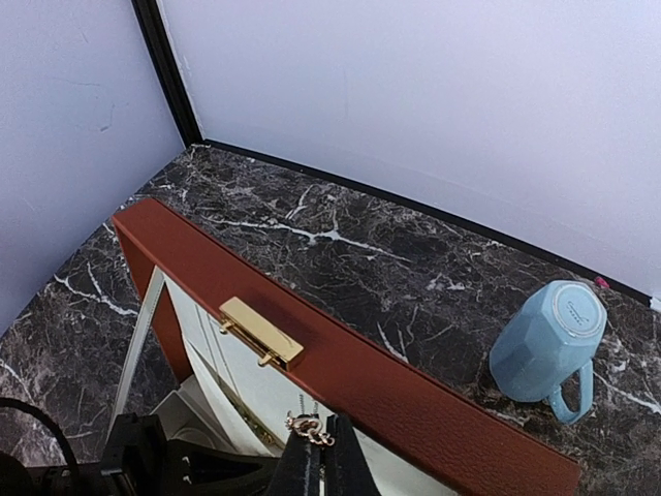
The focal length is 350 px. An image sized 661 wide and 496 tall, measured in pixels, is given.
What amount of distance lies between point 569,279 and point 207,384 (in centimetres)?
40.8

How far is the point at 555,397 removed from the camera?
0.843 feet

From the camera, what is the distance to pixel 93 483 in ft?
0.463

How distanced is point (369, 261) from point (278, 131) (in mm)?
271

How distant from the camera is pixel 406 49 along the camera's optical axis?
331 mm

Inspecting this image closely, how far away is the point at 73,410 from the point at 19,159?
0.365 meters

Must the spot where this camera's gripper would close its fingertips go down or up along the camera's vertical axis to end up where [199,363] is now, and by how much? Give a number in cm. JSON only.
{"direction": "down", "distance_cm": 3.1}

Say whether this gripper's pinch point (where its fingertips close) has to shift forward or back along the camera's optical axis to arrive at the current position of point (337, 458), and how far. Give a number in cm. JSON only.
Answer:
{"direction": "back", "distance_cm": 2.4}

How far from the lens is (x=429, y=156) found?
1.377 ft

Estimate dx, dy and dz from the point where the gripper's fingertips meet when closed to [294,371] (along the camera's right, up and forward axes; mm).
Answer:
(-9, 13, 14)

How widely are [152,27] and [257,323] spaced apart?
1.948 feet

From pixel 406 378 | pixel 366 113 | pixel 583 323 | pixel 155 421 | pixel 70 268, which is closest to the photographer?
pixel 406 378

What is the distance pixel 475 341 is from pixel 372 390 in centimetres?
27.0

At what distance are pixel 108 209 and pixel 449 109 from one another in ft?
1.881

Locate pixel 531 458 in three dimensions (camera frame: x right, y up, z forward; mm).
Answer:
(65, -64, 82)

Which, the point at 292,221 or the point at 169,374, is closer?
the point at 169,374

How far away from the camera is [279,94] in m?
0.478

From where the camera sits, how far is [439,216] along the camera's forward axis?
43.9 centimetres

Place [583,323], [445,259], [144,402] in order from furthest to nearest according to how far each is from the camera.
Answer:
1. [445,259]
2. [144,402]
3. [583,323]

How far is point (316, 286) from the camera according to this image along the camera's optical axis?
390 millimetres

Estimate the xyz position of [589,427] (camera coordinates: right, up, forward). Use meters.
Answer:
(0.262, -0.174, 0.246)

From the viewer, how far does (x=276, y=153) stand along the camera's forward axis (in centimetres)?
57.7

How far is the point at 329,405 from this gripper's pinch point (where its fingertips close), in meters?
0.008

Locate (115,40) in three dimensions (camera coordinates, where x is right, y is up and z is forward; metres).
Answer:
(-0.337, 0.340, 0.443)

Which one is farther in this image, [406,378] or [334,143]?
[334,143]

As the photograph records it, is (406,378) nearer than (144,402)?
Yes

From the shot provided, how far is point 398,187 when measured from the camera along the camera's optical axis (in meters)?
0.486
